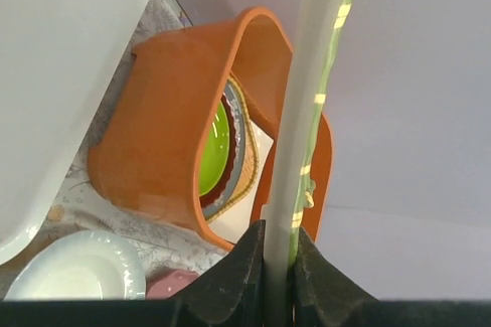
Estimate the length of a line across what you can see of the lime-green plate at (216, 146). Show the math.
True size ~ 11.8 cm
Edge pixels: (206, 193), (226, 112)
Size in the image = sqrt((226 - 206)**2 + (193 - 112)**2) = 83 px
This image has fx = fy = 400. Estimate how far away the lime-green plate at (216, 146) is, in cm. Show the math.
Distance = focal length * true size / size in the image = 400 * 11.8 / 83 = 56.9 cm
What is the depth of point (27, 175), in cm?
23.7
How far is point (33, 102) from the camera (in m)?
0.263
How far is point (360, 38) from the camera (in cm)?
53.1
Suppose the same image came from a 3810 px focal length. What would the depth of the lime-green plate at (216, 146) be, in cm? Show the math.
Distance = focal length * true size / size in the image = 3810 * 11.8 / 83 = 541.7 cm
